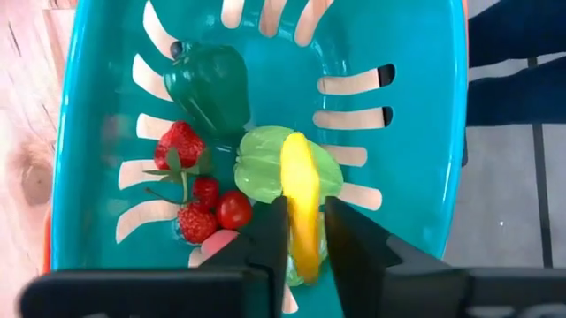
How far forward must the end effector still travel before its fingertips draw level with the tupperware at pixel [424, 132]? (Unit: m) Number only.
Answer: 0.050
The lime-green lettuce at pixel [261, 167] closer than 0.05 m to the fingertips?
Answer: no
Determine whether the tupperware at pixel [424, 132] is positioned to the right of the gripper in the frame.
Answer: yes
